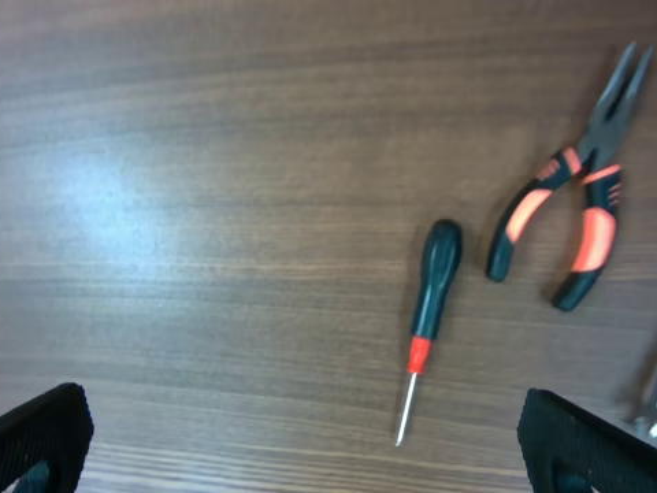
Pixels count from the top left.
| gap fingertips the pliers | 0.26 m |
